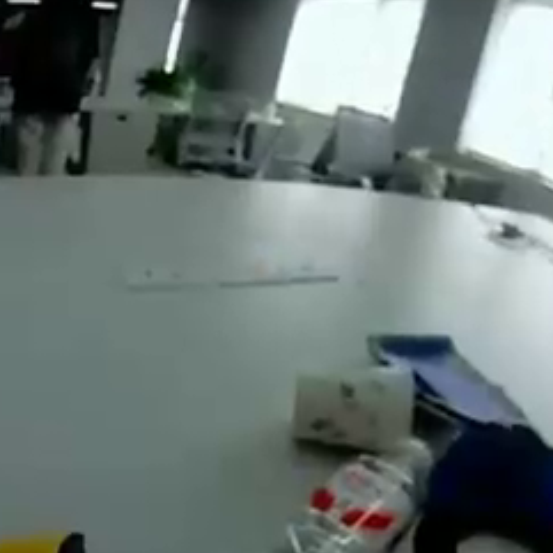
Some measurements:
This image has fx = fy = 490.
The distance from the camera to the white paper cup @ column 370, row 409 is 334 mm.
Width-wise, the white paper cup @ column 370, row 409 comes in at 54 mm.
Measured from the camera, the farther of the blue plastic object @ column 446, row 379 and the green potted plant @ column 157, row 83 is the green potted plant.
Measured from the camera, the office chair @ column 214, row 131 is 3102 mm away.
